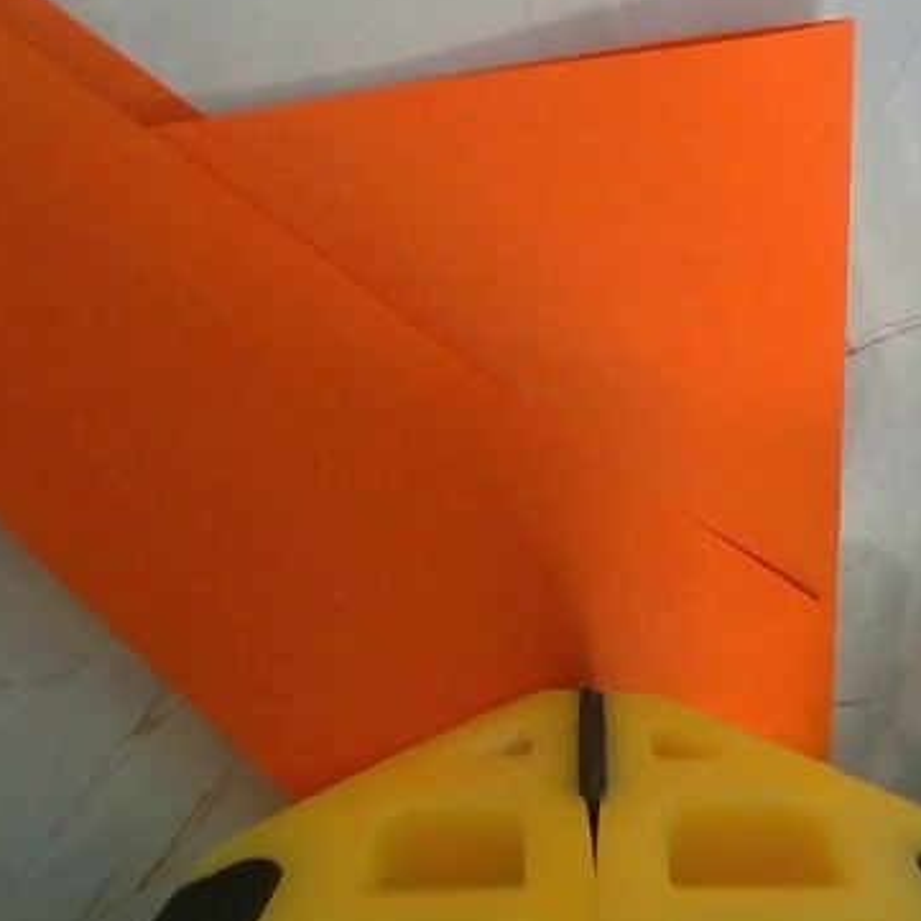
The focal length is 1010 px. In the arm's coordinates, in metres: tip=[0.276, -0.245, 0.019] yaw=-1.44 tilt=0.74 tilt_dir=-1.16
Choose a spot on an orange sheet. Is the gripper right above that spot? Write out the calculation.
Orange sheet: at (391, 470)
Where the gripper would land: (577, 738)
Gap right in the picture ≈ -0.019 m
Gap up in the picture ≈ 0.033 m
Picture right, in the arm's axes = (cos(yaw), sin(yaw)) = (cos(-1.44), sin(-1.44)) = (0.130, -0.991)
Picture up, in the arm's axes = (-sin(yaw), cos(yaw)) = (0.991, 0.130)
Move = gap right × picture right + gap up × picture up = -0.019 × (0.130, -0.991) + 0.033 × (0.991, 0.130) = (0.030, 0.023) m
New position = tip + move = (0.276, -0.245) + (0.030, 0.023) = (0.306, -0.222) m
Length of the move = √(0.030² + 0.023²) = 0.038 m
Lined up (within 0.02 m)? 0.038 ≥ 0.02, so no
